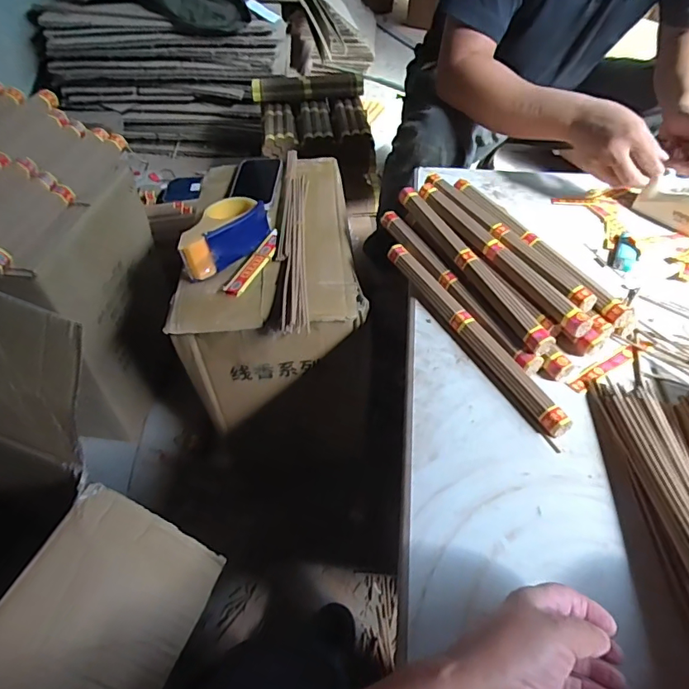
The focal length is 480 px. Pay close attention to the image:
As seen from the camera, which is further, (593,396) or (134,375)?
(134,375)

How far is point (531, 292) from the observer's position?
0.560 meters

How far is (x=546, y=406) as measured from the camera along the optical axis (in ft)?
1.574

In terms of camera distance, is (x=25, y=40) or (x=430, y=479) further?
(x=25, y=40)

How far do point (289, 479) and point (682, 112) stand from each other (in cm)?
87.2

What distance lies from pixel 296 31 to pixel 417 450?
199.4 cm

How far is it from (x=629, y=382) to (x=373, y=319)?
675 mm

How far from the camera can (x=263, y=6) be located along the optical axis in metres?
1.454

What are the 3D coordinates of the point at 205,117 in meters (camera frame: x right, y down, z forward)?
(-0.466, -0.759, 1.599)

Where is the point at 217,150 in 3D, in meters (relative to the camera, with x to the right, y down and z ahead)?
(-0.441, -0.673, 1.661)

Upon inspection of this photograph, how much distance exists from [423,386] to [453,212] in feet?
0.915

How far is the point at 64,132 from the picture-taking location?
31.03 inches

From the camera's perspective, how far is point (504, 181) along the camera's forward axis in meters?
0.794

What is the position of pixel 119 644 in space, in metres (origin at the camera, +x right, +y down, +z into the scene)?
(-0.197, 0.263, 0.419)

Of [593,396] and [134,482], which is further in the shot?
[134,482]

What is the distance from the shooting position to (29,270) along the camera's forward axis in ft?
2.118

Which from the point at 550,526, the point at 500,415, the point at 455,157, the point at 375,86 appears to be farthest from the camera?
the point at 375,86

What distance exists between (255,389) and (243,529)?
0.283 m

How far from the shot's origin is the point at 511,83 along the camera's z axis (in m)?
0.733

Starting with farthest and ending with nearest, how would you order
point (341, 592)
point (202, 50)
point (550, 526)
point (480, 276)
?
1. point (202, 50)
2. point (341, 592)
3. point (480, 276)
4. point (550, 526)

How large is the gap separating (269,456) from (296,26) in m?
1.781

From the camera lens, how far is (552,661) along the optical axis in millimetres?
280

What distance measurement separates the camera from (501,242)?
24.07 inches
